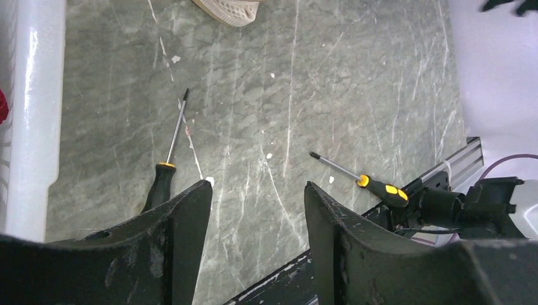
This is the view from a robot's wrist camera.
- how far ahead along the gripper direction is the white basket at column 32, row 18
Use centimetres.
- 4.4 centimetres
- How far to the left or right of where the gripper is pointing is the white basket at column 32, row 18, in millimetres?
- left 102 millimetres
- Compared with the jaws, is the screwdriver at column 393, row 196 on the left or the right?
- right
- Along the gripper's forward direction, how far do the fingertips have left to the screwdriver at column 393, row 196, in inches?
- 5.2 inches
